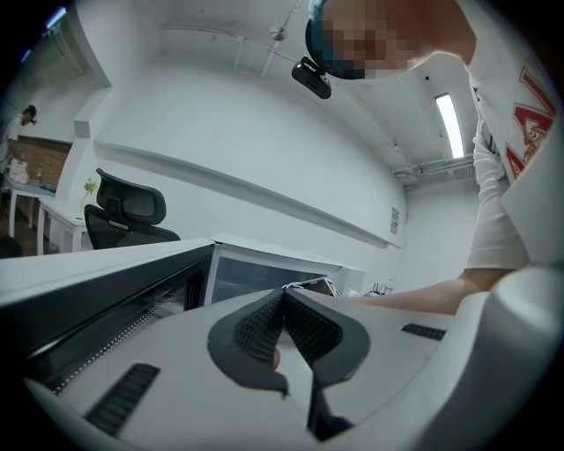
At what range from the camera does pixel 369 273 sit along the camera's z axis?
214.6 centimetres

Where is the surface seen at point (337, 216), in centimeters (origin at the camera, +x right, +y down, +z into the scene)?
(72.0, -10.5, 164.1)

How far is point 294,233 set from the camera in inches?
61.63

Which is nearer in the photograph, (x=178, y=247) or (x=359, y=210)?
(x=178, y=247)

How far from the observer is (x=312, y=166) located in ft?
4.913

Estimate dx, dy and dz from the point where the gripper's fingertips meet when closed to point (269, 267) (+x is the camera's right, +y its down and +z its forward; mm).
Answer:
(-42, 59, 226)

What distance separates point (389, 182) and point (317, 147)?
6.178 ft

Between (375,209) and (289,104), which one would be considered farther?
(375,209)

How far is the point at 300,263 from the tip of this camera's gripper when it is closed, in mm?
211

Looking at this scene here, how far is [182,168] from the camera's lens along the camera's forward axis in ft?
3.606

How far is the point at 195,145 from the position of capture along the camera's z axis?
40.00 inches

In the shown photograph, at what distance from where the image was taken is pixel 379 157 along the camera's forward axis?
84.07 inches

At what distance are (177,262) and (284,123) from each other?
1763 millimetres

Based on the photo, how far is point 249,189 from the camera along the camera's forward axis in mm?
1368

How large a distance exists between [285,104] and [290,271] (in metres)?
1.957

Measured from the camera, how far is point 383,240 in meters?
2.168

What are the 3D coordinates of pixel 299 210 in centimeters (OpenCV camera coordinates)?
(20.6, -17.3, 159.7)

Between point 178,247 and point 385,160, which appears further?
point 385,160

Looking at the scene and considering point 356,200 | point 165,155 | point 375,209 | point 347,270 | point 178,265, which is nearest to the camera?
point 178,265

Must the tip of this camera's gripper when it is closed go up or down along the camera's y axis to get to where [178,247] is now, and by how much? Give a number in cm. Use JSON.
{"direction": "up", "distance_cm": 2.7}

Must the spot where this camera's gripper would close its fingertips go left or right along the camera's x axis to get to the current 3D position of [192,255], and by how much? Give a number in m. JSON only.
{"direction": "left", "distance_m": 0.122}

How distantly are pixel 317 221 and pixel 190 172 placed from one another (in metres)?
1.571

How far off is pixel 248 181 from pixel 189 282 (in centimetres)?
116.4

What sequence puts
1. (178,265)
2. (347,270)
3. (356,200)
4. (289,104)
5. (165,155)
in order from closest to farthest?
(178,265) → (347,270) → (165,155) → (289,104) → (356,200)

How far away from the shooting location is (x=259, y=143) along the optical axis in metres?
1.255

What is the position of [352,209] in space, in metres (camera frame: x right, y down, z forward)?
(0.987, -0.214, 1.748)

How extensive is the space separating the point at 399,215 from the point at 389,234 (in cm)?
67.4
